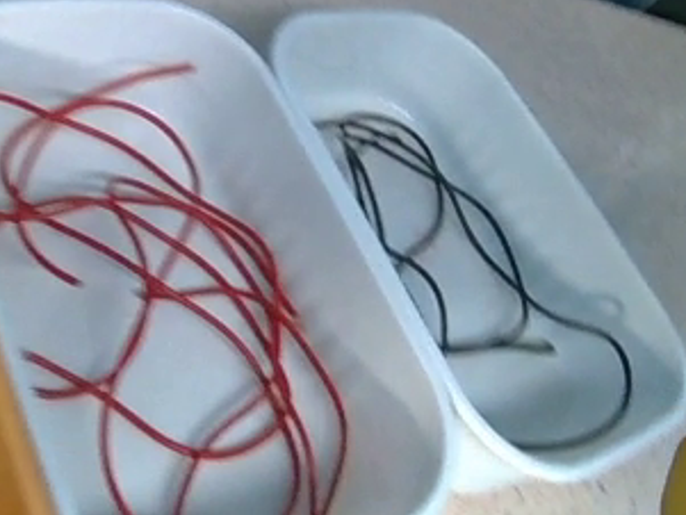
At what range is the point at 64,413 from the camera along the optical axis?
33.3 cm

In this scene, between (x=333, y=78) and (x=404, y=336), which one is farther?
(x=333, y=78)

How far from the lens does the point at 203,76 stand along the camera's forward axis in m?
0.41

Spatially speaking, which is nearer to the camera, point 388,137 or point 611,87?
point 388,137

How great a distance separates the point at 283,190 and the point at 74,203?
3.66 inches

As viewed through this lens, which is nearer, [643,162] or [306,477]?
[306,477]

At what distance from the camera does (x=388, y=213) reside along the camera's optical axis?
0.49 m

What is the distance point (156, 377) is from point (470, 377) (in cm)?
16.8

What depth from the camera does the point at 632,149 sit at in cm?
67.4

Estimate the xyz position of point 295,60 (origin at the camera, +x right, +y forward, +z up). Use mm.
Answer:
(-24, 446, 100)

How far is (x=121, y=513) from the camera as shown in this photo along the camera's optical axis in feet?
1.06

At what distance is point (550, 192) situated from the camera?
0.50m

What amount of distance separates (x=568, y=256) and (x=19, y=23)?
30.8 centimetres

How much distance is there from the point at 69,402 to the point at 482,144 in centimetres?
28.6

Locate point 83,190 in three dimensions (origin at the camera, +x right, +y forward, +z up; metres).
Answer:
(-0.117, 0.387, 0.030)

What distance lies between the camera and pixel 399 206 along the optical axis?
0.50 m

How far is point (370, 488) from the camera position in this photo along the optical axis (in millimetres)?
362
